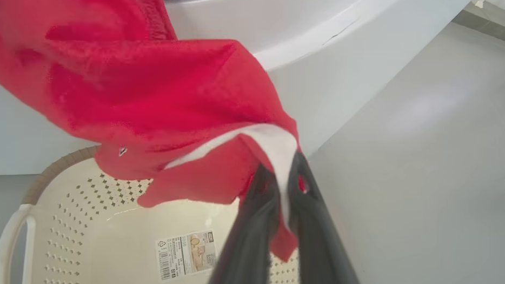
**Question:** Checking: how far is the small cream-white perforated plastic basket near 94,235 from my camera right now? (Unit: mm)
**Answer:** I'd estimate 333 mm.

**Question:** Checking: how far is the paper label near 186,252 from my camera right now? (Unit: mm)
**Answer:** I'd estimate 366 mm.

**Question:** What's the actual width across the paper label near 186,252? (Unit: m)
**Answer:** Just about 0.052 m.

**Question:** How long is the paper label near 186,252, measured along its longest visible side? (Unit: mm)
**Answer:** That's around 78 mm.

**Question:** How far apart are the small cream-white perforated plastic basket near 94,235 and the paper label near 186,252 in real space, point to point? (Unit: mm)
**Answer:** It's about 120 mm.

